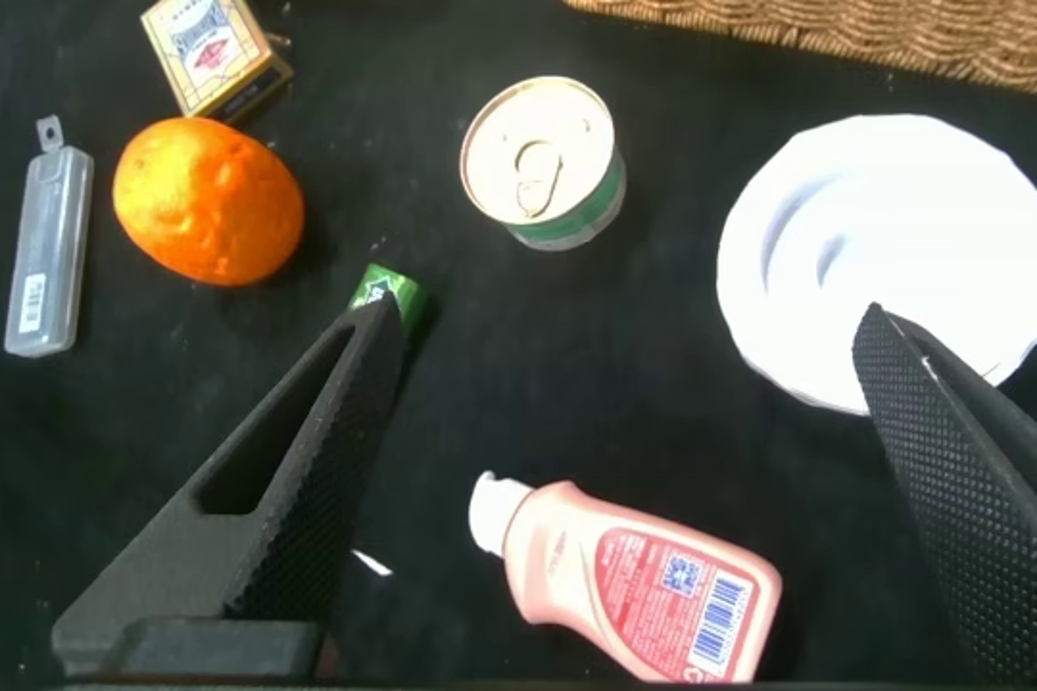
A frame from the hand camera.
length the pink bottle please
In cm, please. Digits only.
11.0

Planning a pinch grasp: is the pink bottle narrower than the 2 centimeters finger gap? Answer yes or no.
No

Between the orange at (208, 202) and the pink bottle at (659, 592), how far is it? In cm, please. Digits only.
24.2

